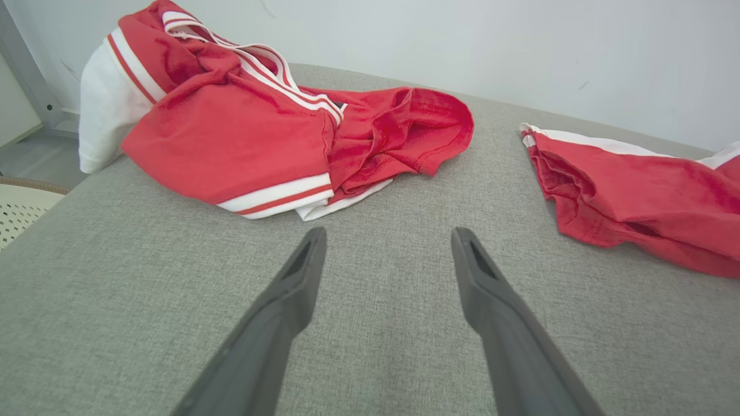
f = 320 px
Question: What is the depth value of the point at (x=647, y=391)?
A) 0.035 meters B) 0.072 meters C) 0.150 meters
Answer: C

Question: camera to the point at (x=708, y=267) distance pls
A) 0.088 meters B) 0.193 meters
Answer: B

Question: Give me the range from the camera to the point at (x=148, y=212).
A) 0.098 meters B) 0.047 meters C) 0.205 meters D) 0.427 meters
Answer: C

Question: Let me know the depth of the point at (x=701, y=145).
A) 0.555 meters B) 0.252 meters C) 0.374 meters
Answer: A

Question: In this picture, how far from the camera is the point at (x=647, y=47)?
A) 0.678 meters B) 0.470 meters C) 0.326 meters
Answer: B

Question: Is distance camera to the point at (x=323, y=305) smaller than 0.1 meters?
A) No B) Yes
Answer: A

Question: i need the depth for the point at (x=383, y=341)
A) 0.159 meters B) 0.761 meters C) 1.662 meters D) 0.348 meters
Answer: A

